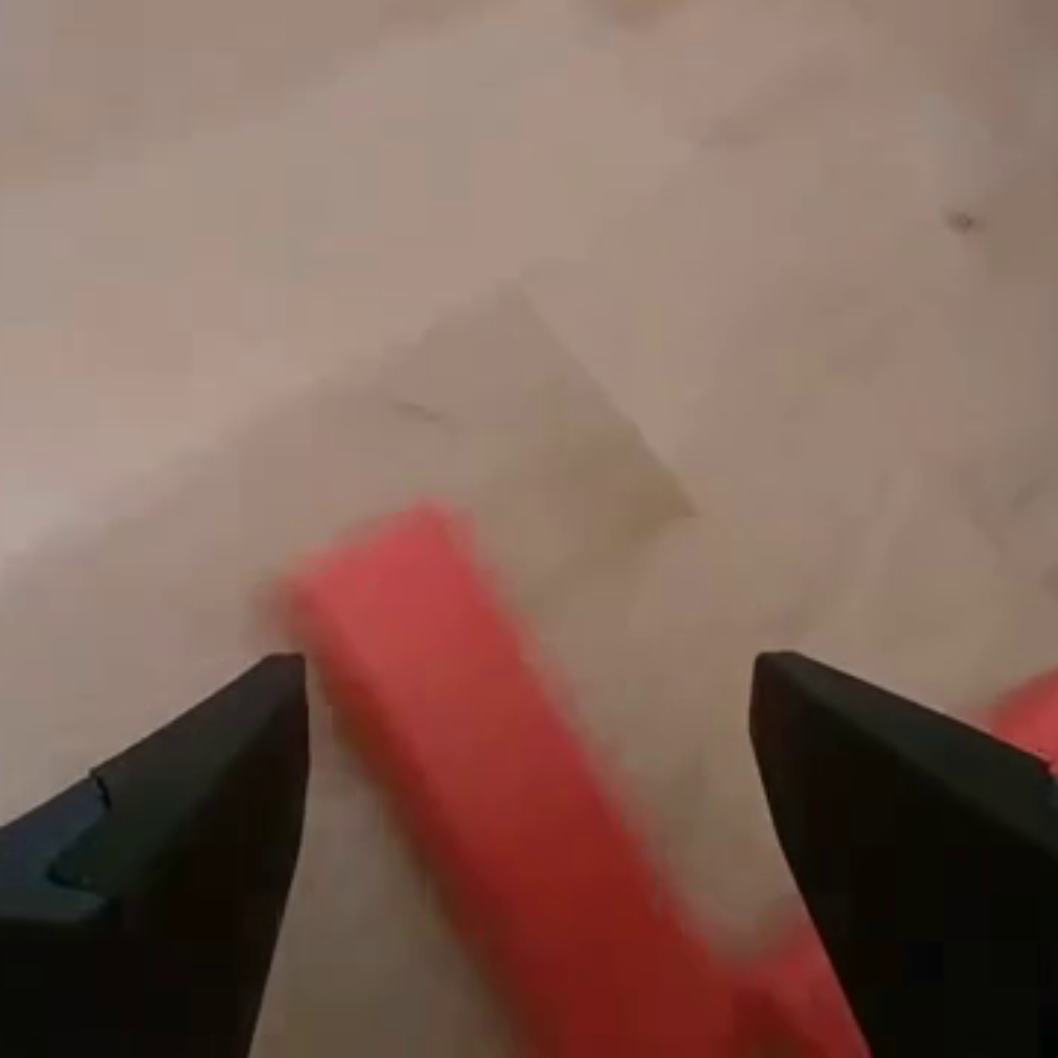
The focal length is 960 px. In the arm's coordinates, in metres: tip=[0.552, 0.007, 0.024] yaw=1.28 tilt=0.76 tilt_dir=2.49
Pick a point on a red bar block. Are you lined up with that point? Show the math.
Red bar block: pixel (612, 980)
Going straight down, the gripper lands at: (474, 725)
Gap right in the image ≈ 0.019 m
Gap up in the image ≈ -0.031 m
Image right, in the arm's axes = (cos(yaw), sin(yaw)) = (cos(1.28), sin(1.28)) = (0.287, 0.958)
Image up, in the arm's axes = (-sin(yaw), cos(yaw)) = (-0.958, 0.287)
Move = gap right * image right + gap up * image up = 0.019 * (0.287, 0.958) + (-0.031) * (-0.958, 0.287) = (0.035, 0.009) m
Target = tip + move = (0.552, 0.007) + (0.035, 0.009) = (0.587, 0.016) m
Distance to move = sqrt(0.035^2 + 0.009^2) = 0.036 m
Lined up (within 0.02 m)? 0.036 >= 0.02, so no
